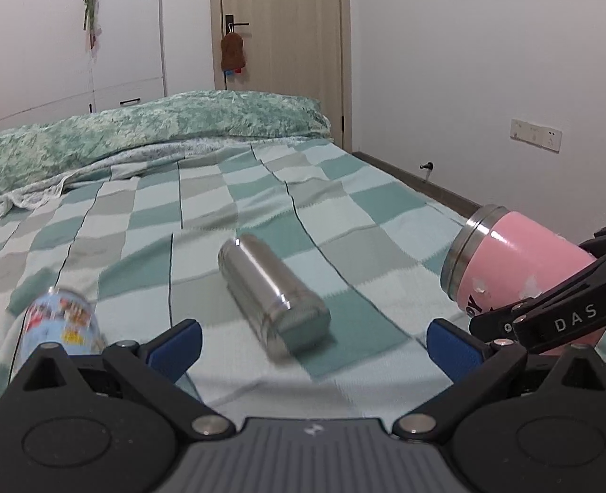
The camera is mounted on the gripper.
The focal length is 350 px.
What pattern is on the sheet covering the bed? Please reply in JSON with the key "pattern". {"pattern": "checkered"}
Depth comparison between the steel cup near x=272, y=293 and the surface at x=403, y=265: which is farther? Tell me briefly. The surface at x=403, y=265 is the farther one.
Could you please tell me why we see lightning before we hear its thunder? Light travels through air much faster than sound does.
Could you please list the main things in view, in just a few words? Bed, cylindrical containers, gripper, door, cabinets, wall sockets
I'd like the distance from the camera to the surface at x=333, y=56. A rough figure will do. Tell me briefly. Estimated at 2.13 m.
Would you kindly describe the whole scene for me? The photo shows a bedroom seen from just behind a black gripper with blue pads on its fingers. Several cylindrical containers are on or above the bed, including a shiny metallic one lying on its side and a pink one at the right. White cabinets, a wooden door and a plain pale wall are in the background.
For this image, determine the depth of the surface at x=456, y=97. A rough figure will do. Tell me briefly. Estimated at 1.52 m.
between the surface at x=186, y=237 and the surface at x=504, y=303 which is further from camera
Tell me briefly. The surface at x=186, y=237 lies farther out.
